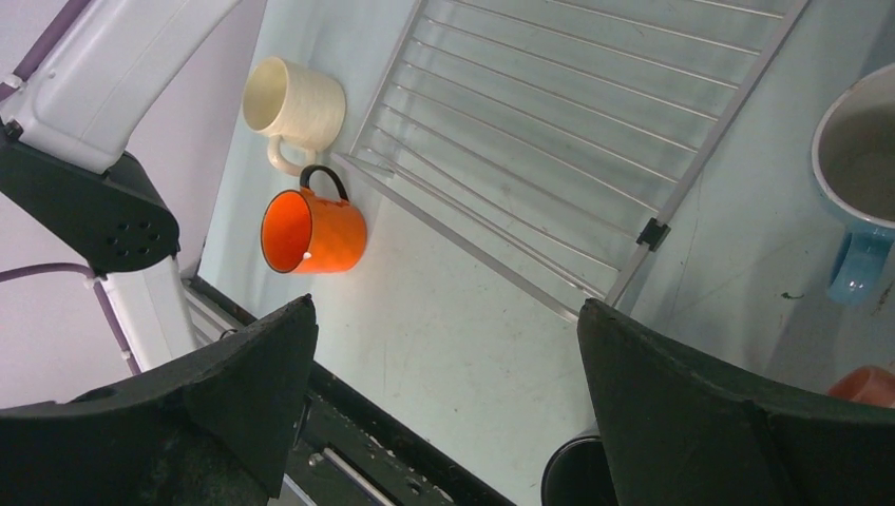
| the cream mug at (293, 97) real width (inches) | 4.7 |
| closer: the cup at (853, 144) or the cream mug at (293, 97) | cup |
